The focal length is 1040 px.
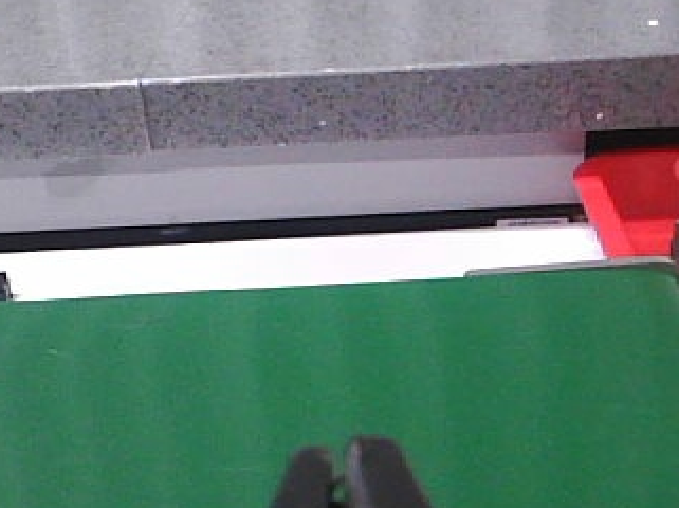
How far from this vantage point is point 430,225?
0.565 metres

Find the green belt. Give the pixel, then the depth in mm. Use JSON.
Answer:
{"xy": [174, 413], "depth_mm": 317}

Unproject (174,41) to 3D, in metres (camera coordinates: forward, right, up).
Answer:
(0.566, -0.090, 0.116)

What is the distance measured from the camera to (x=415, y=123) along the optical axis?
51.6 centimetres

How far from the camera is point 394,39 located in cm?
54.2

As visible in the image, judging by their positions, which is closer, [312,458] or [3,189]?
[312,458]

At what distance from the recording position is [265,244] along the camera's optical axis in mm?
558

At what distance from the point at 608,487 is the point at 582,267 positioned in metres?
0.114

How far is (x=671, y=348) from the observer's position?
32.8 centimetres

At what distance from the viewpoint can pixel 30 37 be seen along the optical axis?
590mm

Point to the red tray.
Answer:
(618, 208)

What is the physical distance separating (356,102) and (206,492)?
272mm

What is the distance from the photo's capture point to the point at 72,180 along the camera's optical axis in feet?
1.839

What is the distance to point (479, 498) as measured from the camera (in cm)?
27.4

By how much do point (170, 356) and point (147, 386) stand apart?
16 millimetres

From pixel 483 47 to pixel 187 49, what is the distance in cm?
15.6

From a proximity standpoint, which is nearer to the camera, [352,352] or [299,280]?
[352,352]

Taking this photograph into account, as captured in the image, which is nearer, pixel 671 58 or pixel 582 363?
pixel 582 363

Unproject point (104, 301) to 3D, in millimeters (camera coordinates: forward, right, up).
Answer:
(377, -85, -17)
